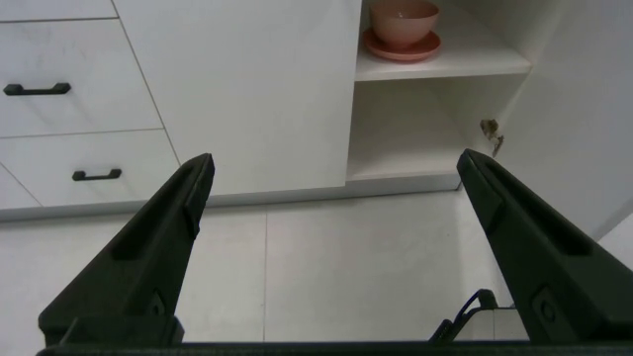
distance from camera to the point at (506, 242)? About 10.1 centimetres from the camera.
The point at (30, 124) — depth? Approximately 63.6 centimetres.
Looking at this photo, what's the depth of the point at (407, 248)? It's about 81.0 centimetres away.
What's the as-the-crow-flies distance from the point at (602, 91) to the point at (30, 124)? Looks like 104.5 centimetres.
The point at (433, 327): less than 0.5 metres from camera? Nope.
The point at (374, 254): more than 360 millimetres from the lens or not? Yep.
